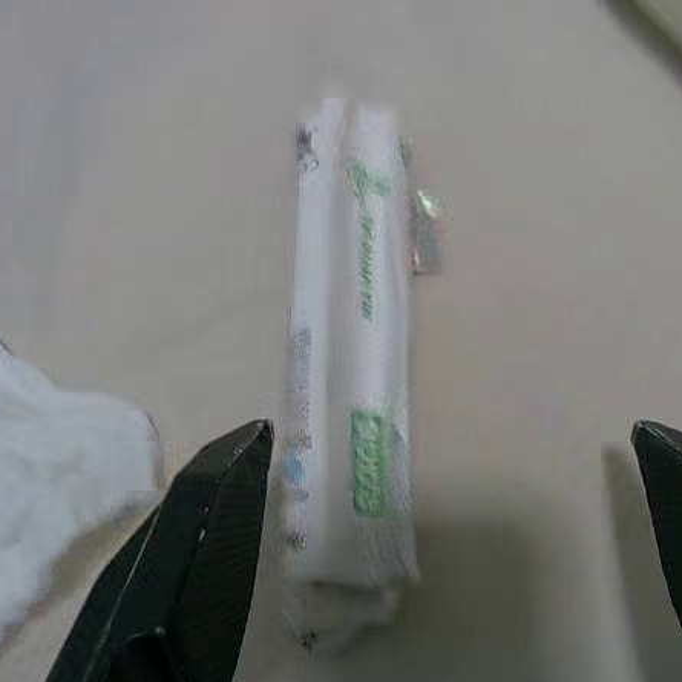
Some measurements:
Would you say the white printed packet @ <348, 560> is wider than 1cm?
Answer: Yep.
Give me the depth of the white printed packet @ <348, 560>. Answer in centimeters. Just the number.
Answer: 11.8
